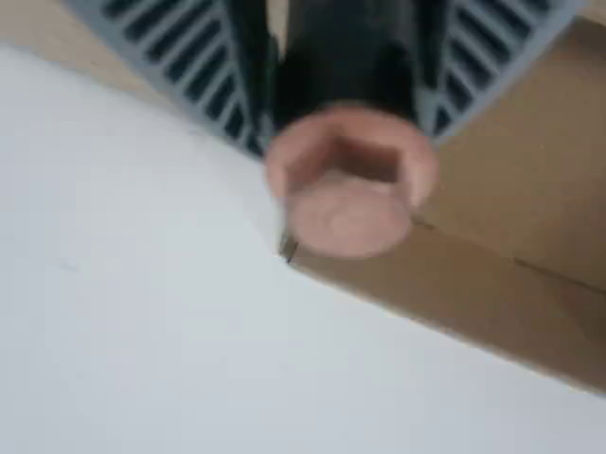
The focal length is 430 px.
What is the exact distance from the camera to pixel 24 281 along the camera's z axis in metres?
0.382

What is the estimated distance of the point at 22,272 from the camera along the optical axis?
1.257ft

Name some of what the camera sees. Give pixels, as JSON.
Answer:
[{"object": "black sleeve", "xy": [345, 52]}]
